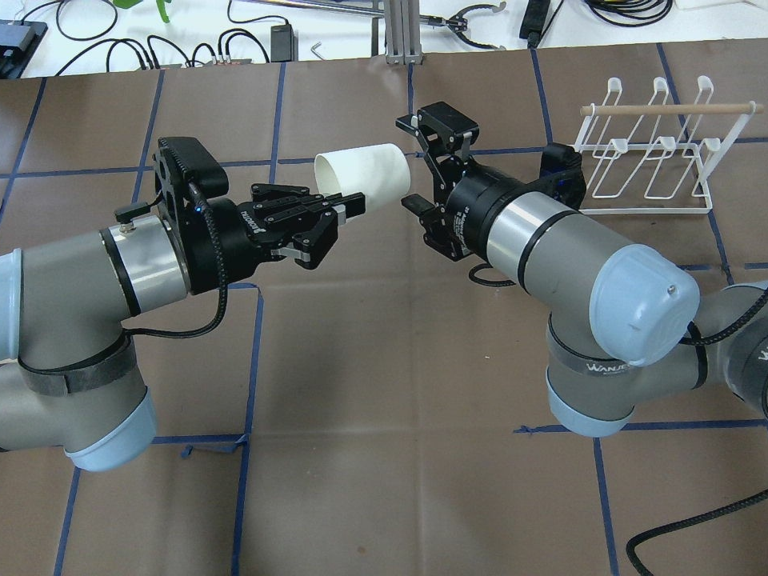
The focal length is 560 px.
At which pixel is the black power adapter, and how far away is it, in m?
(282, 39), 1.216 m
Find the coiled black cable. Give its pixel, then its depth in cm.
(623, 13), 120.8 cm
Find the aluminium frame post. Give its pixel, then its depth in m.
(402, 43), 1.027 m
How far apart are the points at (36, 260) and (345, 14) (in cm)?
101.5
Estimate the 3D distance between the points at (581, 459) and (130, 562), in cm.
61.7
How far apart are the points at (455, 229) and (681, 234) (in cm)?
56.3
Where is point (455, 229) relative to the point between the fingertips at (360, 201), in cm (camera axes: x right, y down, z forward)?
8.9, 3.5, -6.6
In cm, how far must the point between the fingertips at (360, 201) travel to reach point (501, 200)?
15.6
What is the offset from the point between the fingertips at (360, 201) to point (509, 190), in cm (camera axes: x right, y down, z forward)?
13.2, 0.5, -9.4
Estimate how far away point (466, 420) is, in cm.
78.9
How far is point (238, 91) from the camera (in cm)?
106.6
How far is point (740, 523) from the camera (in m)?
0.719
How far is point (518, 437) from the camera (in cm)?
77.5
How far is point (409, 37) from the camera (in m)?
1.012
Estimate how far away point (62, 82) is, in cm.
110.5
